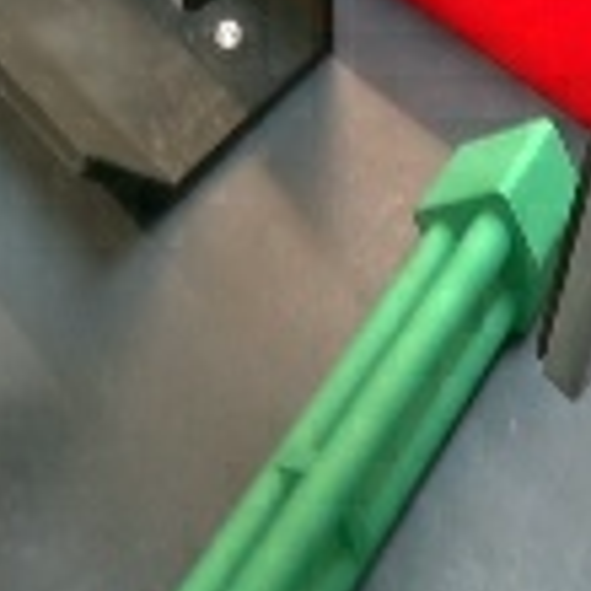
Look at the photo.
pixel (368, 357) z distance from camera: 8.8 inches
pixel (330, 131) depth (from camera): 11.3 inches
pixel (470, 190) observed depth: 9.1 inches
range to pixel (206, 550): 8.7 inches
